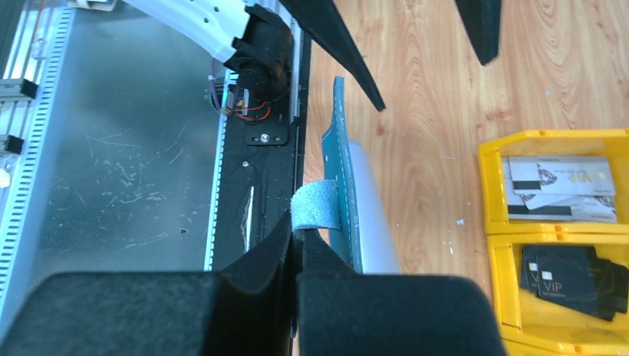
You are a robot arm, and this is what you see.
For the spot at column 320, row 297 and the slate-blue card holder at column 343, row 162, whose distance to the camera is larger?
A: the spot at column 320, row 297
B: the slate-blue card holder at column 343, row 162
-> B
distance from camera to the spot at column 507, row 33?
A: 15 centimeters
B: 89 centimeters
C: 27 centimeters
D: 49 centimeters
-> D
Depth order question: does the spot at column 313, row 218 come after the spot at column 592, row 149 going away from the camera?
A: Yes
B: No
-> B
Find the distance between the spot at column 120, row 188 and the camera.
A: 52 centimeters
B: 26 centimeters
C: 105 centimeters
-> A
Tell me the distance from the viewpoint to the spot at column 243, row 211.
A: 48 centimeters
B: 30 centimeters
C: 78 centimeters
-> A
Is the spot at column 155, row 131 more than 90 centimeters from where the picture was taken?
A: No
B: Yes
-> A
